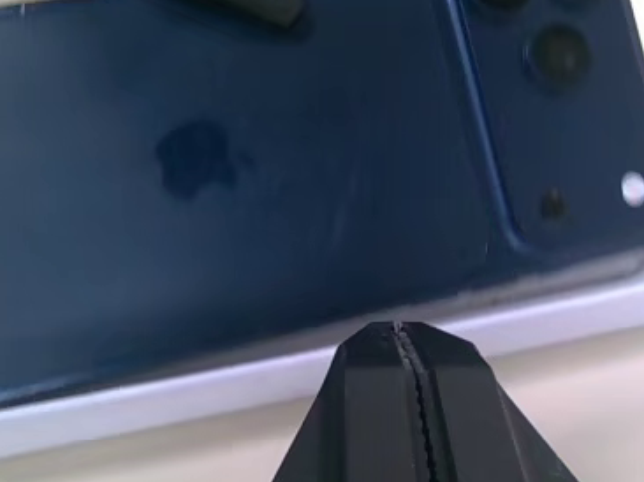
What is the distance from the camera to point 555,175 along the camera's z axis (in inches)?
5.78

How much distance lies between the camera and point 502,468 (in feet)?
0.205

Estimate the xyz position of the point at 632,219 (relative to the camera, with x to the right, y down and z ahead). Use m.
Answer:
(0.068, -0.005, 0.151)

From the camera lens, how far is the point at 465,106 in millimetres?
145

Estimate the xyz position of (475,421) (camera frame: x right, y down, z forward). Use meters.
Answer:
(0.015, 0.018, 0.068)

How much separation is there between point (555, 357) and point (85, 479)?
112 millimetres

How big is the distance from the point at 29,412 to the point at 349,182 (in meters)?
0.076

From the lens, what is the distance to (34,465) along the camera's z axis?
0.149 metres

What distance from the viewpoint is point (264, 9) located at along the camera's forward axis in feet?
0.443

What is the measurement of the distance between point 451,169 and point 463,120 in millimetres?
11

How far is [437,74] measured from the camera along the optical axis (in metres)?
0.145

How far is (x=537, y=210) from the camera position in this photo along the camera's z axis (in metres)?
0.145

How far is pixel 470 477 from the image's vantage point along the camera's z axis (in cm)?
6.1

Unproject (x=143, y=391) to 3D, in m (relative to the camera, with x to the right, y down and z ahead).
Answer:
(-0.034, 0.029, 0.130)

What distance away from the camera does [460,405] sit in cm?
7.0

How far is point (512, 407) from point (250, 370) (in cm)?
6.8

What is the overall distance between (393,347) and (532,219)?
0.075m
